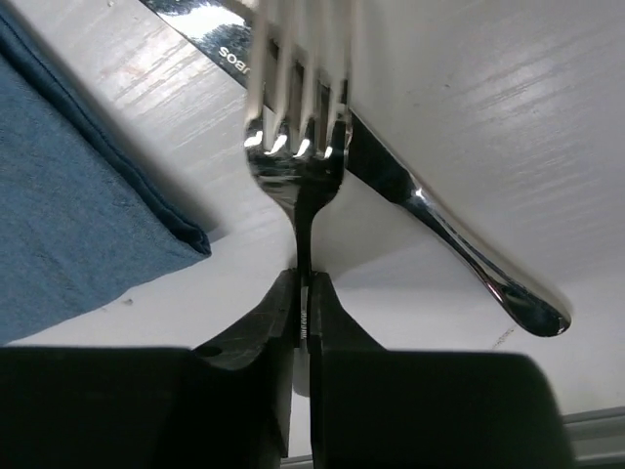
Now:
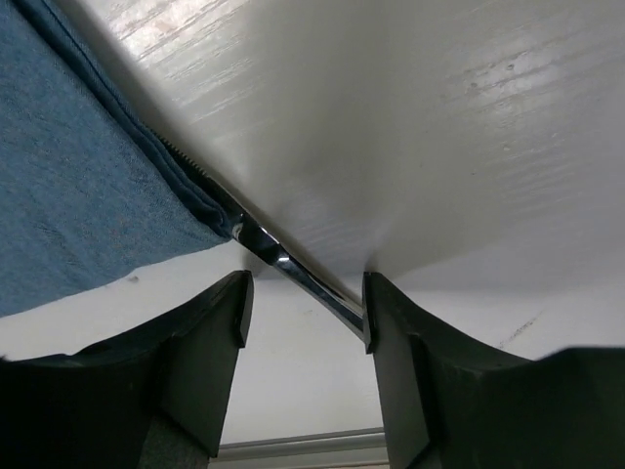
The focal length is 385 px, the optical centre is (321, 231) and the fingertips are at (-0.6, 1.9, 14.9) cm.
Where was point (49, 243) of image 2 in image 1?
[47, 270]
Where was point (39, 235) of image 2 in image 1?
[38, 263]
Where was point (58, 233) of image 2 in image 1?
[54, 259]
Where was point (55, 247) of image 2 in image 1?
[52, 273]
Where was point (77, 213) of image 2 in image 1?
[71, 240]
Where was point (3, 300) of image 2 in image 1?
[8, 325]
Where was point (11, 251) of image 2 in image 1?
[13, 279]
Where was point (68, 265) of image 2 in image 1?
[65, 290]
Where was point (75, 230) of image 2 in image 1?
[70, 256]
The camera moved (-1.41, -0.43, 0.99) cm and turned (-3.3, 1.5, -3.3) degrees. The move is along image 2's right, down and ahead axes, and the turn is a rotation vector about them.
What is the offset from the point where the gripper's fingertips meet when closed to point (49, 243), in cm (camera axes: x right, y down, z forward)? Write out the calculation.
Same point in image 1: (47, 270)
Lens distortion: small
Without the rotation = (47, 270) rotated by (3.3, -1.5, 3.3) degrees = (31, 232)
Parallax in x = 31 − 49 = -18 px
Pixels from centre = 31 − 321 = -290 px
Depth = (focal length × move right − pixels from centre × move ahead) / parallax = (385 × (-1.41) − (-290) × 0.99) / (-18) = (-542.85 − (-287.1)) / (-18) = -255.75 / (-18) = 14.2 cm
Right of the camera ≈ -10.2 cm
Down from the camera ≈ 0.5 cm
Offset = (right, down, depth) − fingertips = (-10.2, 0.5, 14.2) − (-0.6, 1.9, 14.9) = (-9.6, -1.4, -0.7) cm
Is that point where the fingertips would close? no
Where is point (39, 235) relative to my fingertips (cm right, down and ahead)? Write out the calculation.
Same point in image 1: (38, 263)
Lens distortion: small
Without the rotation = (38, 263) rotated by (3.3, -1.5, 3.3) degrees = (22, 224)
Parallax in x = 22 − 39 = -17 px
Pixels from centre = 22 − 321 = -299 px
Depth = (focal length × move right − pixels from centre × move ahead) / parallax = (385 × (-1.41) − (-299) × 0.99) / (-17) = (-542.85 − (-296.01)) / (-17) = -246.84 / (-17) = 14.5 cm
Right of the camera ≈ -10.8 cm
Down from the camera ≈ 0.2 cm
Offset = (right, down, depth) − fingertips = (-10.8, 0.2, 14.5) − (-0.6, 1.9, 14.9) = (-10.2, -1.7, -0.4) cm
Is that point where the fingertips would close? no
